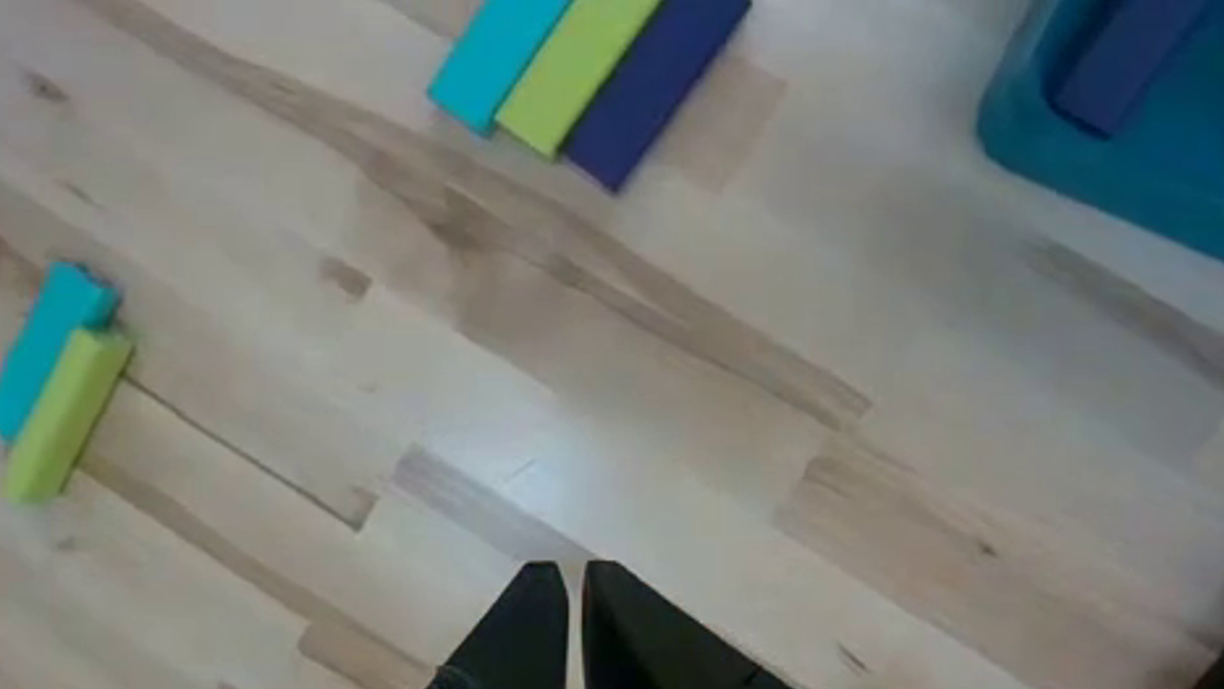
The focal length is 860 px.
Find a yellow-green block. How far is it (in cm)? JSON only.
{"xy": [66, 415], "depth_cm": 32.8}
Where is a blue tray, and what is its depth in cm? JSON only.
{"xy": [1212, 166], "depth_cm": 27.0}
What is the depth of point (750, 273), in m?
0.30
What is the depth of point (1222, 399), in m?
0.28
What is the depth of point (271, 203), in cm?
32.6
